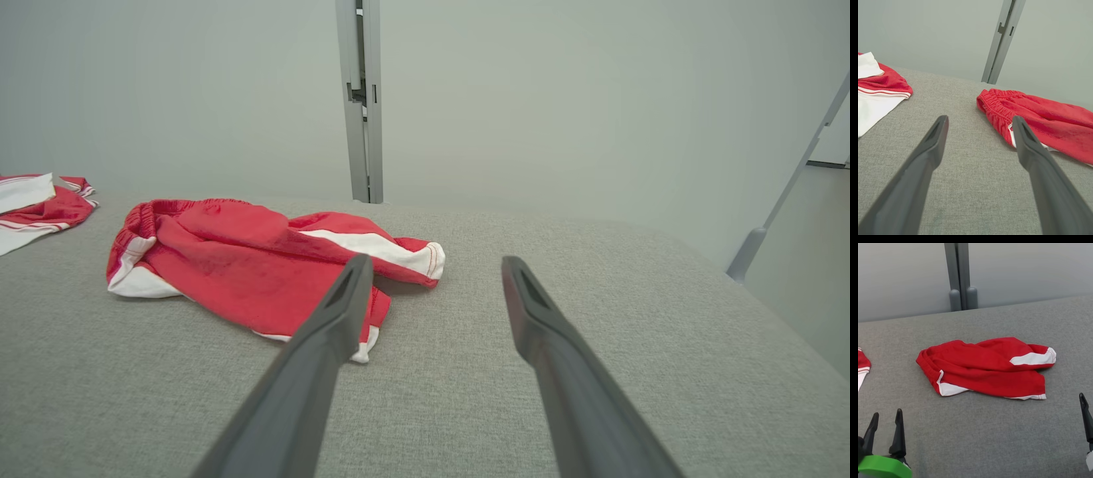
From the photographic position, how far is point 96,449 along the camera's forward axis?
0.589 feet

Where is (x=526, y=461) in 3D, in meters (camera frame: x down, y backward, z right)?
(0.128, -0.186, 0.058)

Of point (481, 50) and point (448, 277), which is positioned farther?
point (481, 50)

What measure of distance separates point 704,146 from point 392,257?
2.590 ft

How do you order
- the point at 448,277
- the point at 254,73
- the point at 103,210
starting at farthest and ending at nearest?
1. the point at 254,73
2. the point at 103,210
3. the point at 448,277

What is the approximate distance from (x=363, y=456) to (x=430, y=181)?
63.8cm

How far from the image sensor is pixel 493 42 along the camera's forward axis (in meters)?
0.63

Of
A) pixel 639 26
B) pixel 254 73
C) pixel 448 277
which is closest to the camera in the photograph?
pixel 448 277

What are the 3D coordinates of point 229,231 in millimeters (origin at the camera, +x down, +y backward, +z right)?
(-6, -276, -164)

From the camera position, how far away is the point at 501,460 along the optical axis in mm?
186

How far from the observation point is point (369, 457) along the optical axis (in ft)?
0.61

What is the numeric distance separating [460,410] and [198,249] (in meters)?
0.24

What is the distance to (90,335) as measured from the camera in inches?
9.59

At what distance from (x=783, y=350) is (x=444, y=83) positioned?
631 millimetres

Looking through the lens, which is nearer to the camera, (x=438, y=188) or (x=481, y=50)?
(x=481, y=50)

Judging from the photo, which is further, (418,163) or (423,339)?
(418,163)

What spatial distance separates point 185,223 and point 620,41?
76.1 cm

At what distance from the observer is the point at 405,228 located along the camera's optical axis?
41.0 centimetres

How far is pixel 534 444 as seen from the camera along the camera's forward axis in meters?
0.19

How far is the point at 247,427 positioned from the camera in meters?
0.06

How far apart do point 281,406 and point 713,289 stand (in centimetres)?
43.9

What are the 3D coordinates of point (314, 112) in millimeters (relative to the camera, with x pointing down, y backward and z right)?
(-269, -707, -239)

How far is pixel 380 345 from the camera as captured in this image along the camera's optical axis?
0.812ft
